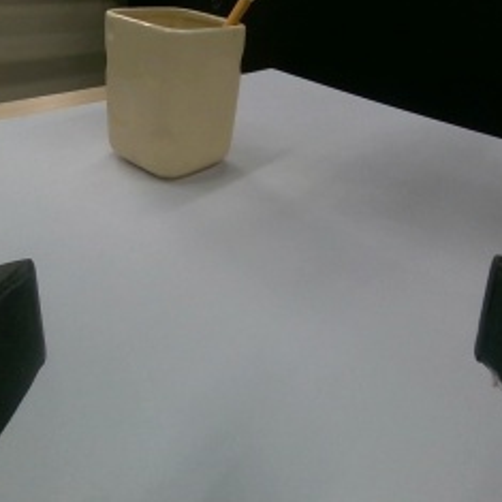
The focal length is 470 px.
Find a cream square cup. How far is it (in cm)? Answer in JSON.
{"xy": [174, 50], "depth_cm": 30.3}
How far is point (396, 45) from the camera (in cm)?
87.2
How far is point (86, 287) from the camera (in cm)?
25.0
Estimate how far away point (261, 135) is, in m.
0.463
